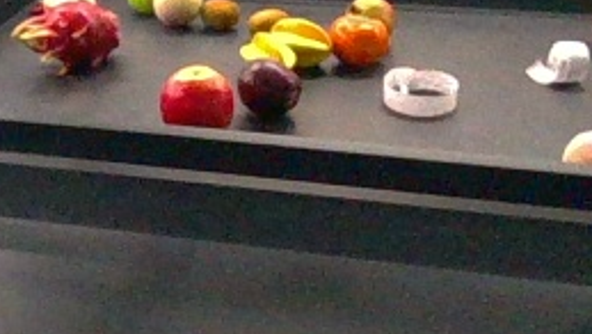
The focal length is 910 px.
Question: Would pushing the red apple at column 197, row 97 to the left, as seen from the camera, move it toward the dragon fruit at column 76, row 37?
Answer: Yes.

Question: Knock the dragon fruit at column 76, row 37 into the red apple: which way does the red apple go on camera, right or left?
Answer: Right.

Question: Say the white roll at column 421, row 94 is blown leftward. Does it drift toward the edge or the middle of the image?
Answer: The middle.

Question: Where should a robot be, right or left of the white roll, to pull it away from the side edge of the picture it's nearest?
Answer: Left.

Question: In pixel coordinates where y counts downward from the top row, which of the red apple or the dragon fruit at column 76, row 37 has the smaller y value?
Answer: The dragon fruit.

